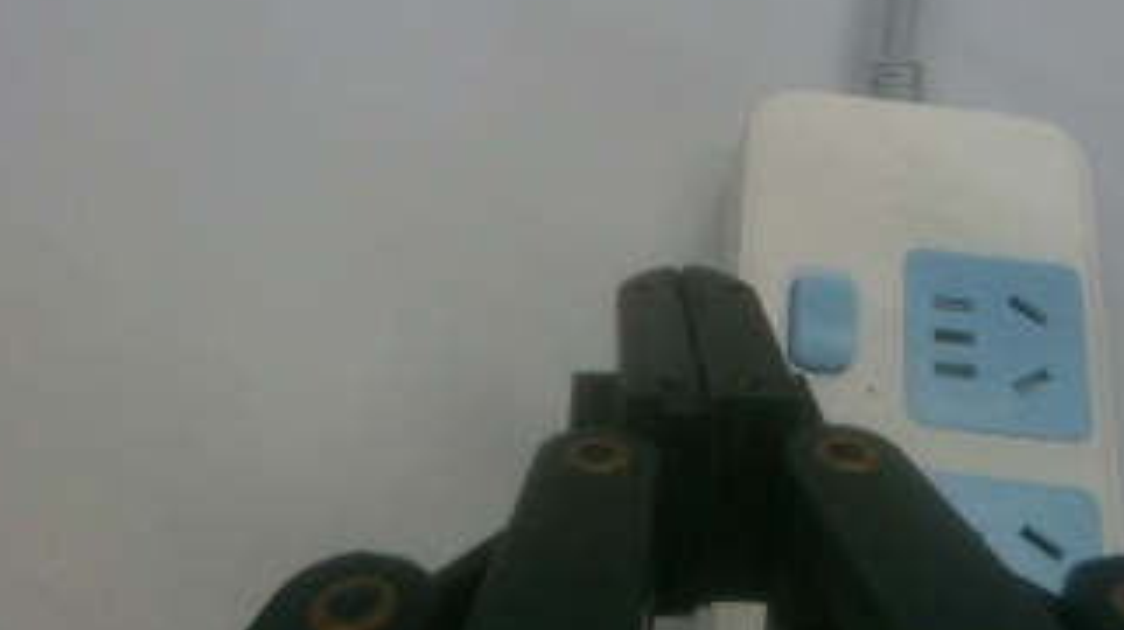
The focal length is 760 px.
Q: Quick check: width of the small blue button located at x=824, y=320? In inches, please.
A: 0.5 inches.
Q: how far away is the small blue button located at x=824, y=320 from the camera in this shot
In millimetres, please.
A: 142 millimetres.
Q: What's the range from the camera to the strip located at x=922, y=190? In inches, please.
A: 6.0 inches.
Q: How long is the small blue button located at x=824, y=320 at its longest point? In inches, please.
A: 0.8 inches.
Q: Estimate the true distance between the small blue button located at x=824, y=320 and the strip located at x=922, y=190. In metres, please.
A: 0.035 metres.
